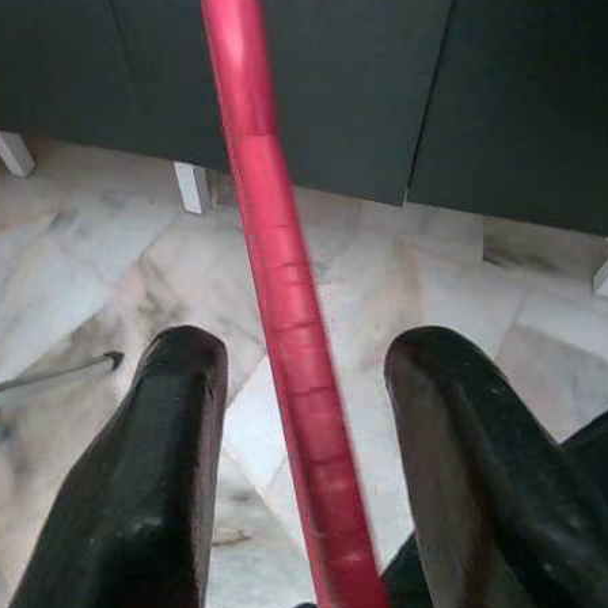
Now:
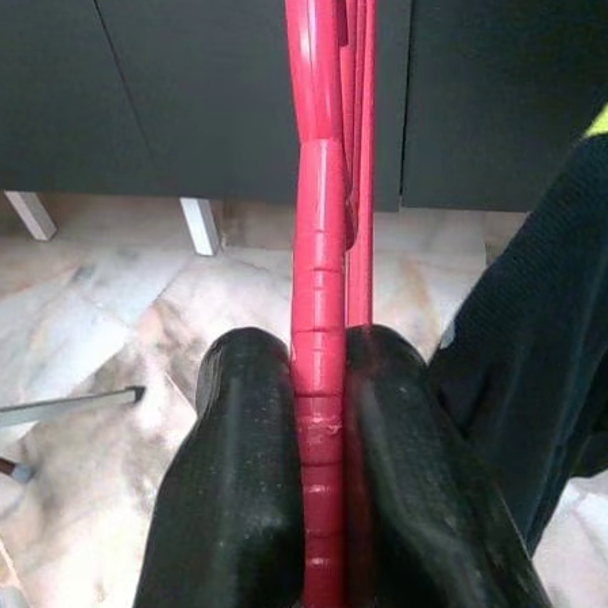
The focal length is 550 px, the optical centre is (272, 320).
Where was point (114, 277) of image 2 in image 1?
[96, 227]
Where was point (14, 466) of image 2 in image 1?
out of view
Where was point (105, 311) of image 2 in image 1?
[85, 265]
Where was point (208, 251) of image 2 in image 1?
[197, 209]
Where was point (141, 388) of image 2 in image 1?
[120, 355]
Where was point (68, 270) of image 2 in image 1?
[47, 214]
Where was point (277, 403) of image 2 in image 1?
on the gripper
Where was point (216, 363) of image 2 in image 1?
on the gripper
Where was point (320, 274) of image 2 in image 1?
moved
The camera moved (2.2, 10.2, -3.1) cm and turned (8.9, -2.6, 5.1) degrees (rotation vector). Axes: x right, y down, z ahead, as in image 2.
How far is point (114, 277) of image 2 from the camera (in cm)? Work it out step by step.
Same point in image 1: (96, 227)
Lens distortion: small
Without the rotation = (96, 227) rotated by (-8.9, 2.6, -5.1) degrees = (121, 328)
Parallax in y = 328 - 277 = 51 px
Pixels from centre = 328 - 320 = 8 px
Depth = (focal length * move down - pixels from centre * move ahead) / parallax = (550 * 10.2 - 8 * (-3.1)) / 51 = (5610 - (-24.8)) / 51 = 5634.8 / 51 = 110.5 cm
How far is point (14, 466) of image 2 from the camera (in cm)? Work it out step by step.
Same point in image 1: out of view, so can't triangulate
Depth ≈ 84.6 cm
